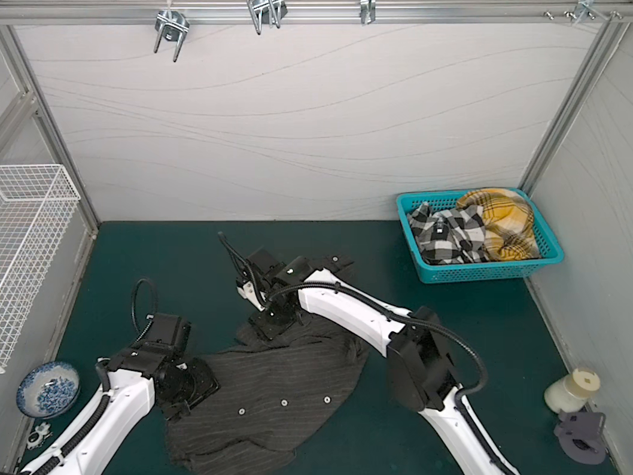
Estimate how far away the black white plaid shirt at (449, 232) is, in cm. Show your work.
Physical size: about 17.5 cm
Edges: (414, 234), (484, 231)
Apparent size = sqrt((484 - 414)^2 + (234 - 231)^2) = 70 px
Focal length: about 440 px
Distance from the camera = focal length * physical size / apparent size = 440 * 17.5 / 70 = 110.0 cm
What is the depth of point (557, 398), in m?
0.884
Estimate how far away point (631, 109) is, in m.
0.852
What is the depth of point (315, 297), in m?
0.697
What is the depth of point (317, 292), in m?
0.693
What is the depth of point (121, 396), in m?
0.542
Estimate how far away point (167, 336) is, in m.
0.684
